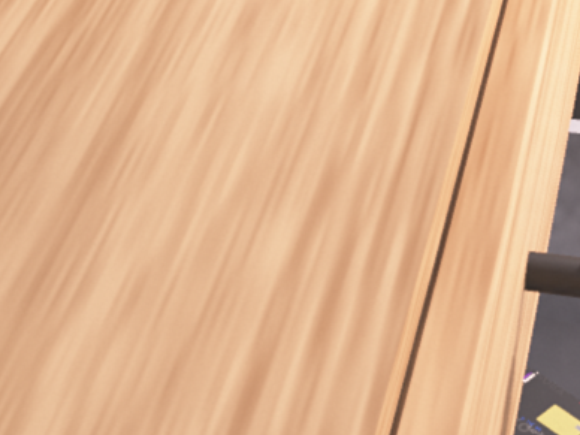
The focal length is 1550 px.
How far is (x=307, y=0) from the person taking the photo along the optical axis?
342 mm

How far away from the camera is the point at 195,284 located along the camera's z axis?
10.72 inches

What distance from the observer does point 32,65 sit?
1.073 ft

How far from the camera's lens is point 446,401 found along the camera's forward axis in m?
0.269

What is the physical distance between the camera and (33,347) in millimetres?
261

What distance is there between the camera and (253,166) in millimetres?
297
